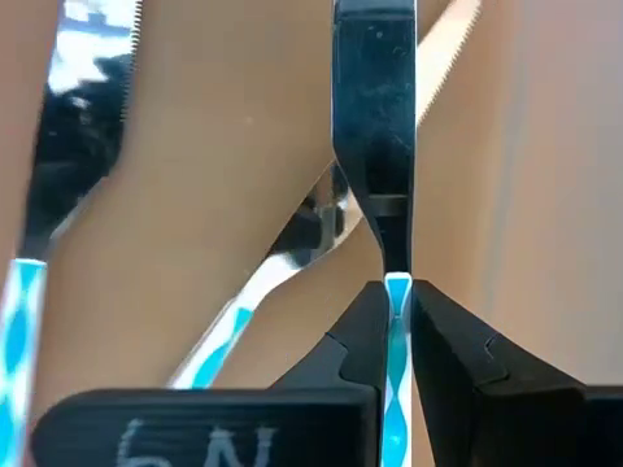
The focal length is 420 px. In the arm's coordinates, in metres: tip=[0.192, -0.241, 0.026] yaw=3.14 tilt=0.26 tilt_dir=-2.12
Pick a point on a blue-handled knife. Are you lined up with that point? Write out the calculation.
Blue-handled knife: pixel (375, 96)
Spot straight below the gripper: (380, 266)
Error right in the picture: about -0.009 m
Error up in the picture: about 0.050 m
Picture right, in the arm's axes = (cos(yaw), sin(yaw)) = (cos(3.14), sin(3.14)) = (-1.000, 0.002)
Picture up, in the arm's axes = (-sin(yaw), cos(yaw)) = (-0.002, -1.000)
Move = error right * picture right + error up * picture up = -0.009 * (-1.000, 0.002) + 0.050 * (-0.002, -1.000) = (0.009, -0.050) m
Target = tip + move = (0.192, -0.241) + (0.009, -0.050) = (0.201, -0.291) m
Distance to move = sqrt(0.009^2 + (-0.050)^2) = 0.051 m
Lined up (within 0.02 m)? 0.051 >= 0.02, so no
